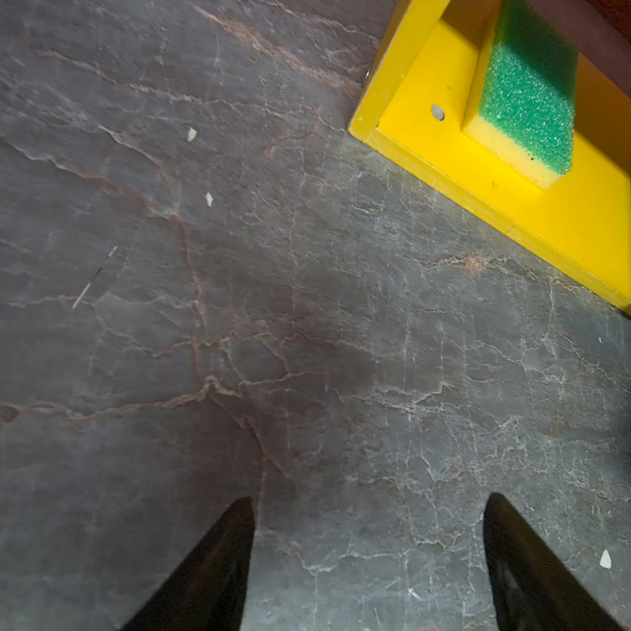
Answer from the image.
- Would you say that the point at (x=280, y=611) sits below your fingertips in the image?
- yes
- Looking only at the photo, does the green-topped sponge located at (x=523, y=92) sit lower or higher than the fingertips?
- higher
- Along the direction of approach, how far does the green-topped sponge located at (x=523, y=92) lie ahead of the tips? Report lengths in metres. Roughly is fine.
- 0.18 metres
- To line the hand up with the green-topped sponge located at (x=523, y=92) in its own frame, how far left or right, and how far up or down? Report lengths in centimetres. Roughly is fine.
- right: 10 centimetres, then up: 10 centimetres
